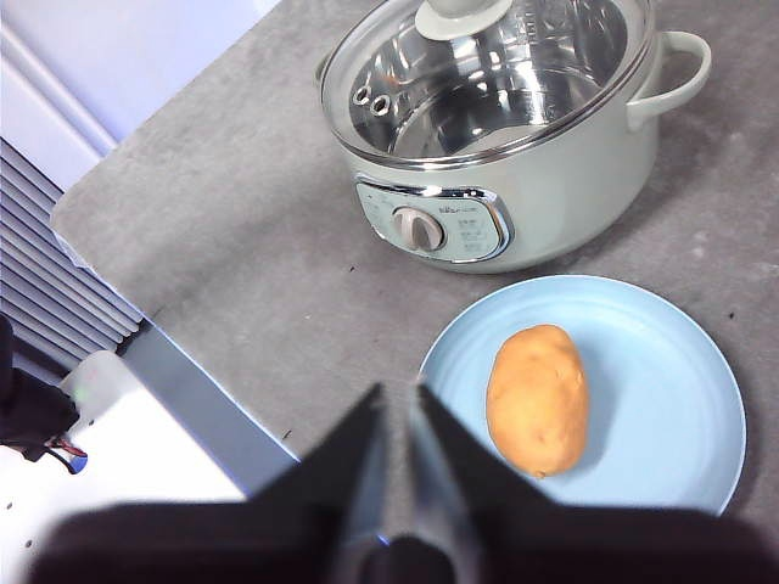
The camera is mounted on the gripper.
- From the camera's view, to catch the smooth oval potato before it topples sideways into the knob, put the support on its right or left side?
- Left
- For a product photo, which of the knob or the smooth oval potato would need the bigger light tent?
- The smooth oval potato
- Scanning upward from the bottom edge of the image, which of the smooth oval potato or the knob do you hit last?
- The knob
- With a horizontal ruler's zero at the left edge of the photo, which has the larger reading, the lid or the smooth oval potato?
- The smooth oval potato
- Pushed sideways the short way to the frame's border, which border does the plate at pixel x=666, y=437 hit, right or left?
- Right
